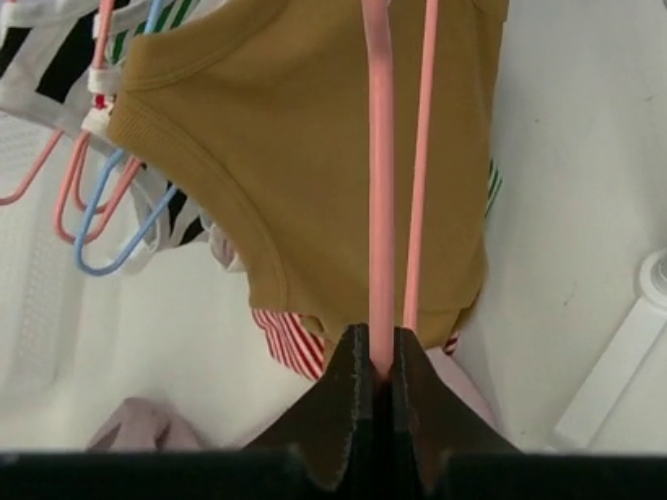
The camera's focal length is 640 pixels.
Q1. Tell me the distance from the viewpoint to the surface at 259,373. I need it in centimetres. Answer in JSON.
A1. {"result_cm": 62}

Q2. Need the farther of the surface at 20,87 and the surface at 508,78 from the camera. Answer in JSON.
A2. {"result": "surface at 508,78"}

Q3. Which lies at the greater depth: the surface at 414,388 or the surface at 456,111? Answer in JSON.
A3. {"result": "surface at 456,111"}

